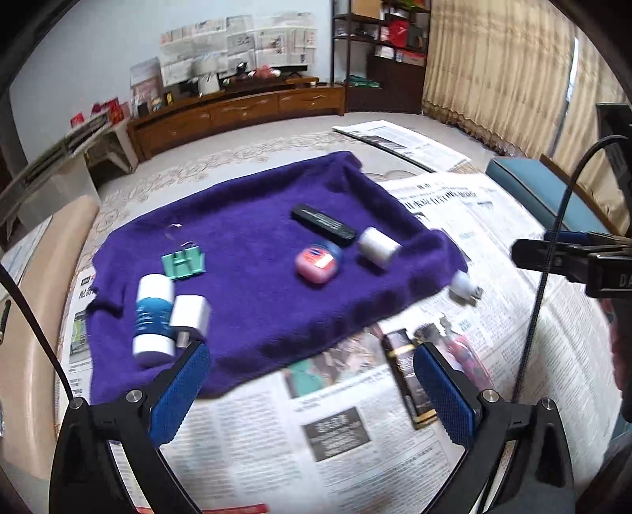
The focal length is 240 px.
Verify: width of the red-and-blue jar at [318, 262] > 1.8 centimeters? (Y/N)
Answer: Y
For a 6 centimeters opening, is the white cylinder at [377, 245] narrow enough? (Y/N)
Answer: Y
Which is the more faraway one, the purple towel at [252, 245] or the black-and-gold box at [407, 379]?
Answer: The purple towel
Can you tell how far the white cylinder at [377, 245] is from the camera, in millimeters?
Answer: 212 millimeters
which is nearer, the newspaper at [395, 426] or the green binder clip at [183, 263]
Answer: The newspaper
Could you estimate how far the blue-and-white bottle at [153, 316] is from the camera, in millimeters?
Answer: 160 millimeters
